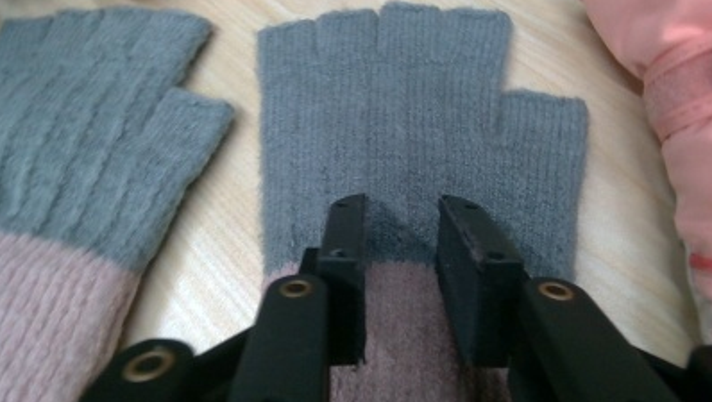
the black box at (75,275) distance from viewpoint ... not visible
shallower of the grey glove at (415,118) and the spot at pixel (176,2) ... the grey glove at (415,118)
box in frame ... NO
